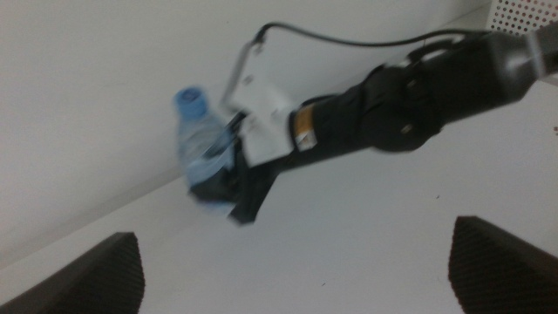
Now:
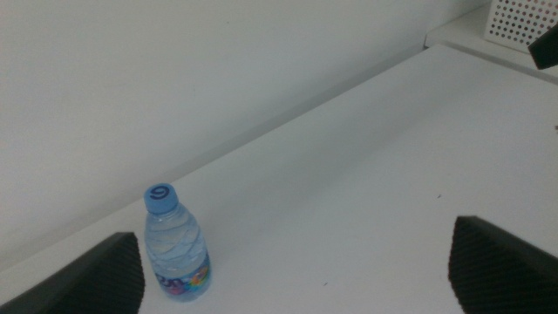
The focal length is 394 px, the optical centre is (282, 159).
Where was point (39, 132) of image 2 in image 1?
[40, 132]
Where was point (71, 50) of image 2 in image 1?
[71, 50]
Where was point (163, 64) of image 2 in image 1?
[163, 65]
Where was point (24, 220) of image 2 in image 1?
[25, 219]
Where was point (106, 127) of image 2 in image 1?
[107, 127]
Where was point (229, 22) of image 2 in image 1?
[229, 22]
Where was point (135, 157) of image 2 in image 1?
[135, 157]
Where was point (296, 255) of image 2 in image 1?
[295, 255]
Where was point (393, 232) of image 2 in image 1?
[392, 232]
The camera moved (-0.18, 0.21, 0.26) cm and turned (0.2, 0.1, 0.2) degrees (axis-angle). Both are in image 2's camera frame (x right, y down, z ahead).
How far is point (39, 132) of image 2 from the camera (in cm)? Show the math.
Match in image 1: (40, 132)
Lens distortion: small
Without the rotation = (40, 132) rotated by (-0.2, -0.1, -0.2) degrees = (39, 134)
Disparity in y = 134 - 132 = 2 px, too small to triangulate
Depth: about 52.9 cm
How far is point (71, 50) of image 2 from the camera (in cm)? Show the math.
Match in image 1: (71, 50)
Lens distortion: small
Without the rotation = (71, 50) rotated by (-0.2, -0.1, -0.2) degrees = (70, 52)
Disparity in y = 52 - 50 = 2 px, too small to triangulate
Depth: about 49.7 cm
